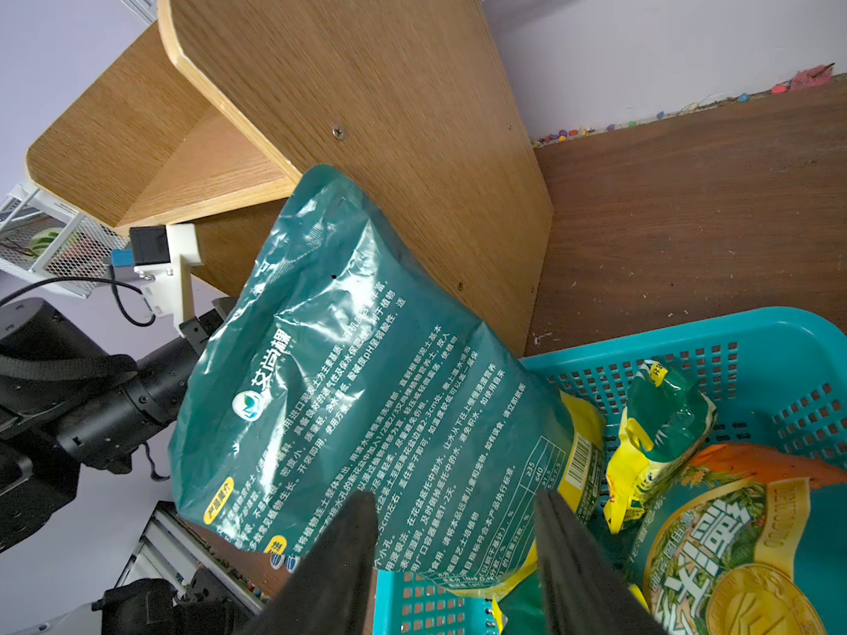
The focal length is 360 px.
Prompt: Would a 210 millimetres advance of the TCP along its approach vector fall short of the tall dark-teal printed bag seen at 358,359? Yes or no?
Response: No

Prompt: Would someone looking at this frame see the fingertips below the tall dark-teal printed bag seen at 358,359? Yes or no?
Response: Yes.

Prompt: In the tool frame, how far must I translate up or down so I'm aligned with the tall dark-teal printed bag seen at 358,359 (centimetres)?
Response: It's 2.2 centimetres down.

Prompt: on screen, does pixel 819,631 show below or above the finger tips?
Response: In the image, pixel 819,631 is below the finger tips.

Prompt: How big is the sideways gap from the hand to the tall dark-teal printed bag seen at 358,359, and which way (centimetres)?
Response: Just about 5.2 centimetres left.

